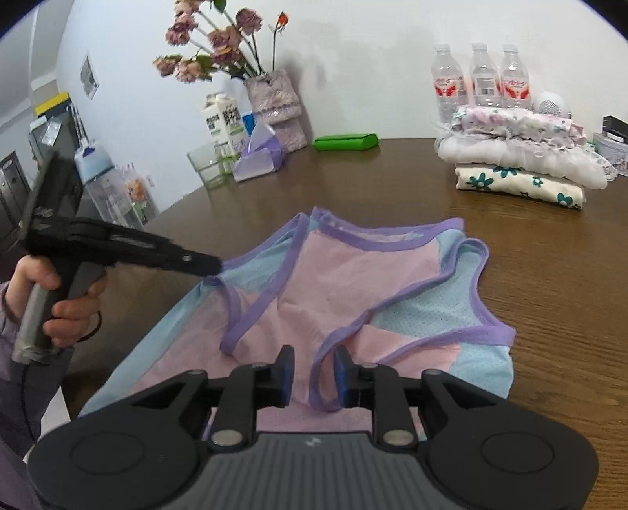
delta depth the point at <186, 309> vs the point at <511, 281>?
around 8.5 centimetres
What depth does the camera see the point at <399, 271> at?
around 24.7 centimetres
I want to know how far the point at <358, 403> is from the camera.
around 9.5 centimetres
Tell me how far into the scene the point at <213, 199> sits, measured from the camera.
around 59.3 centimetres
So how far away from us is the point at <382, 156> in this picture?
around 53.9 centimetres
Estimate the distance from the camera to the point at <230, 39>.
around 49.9 centimetres
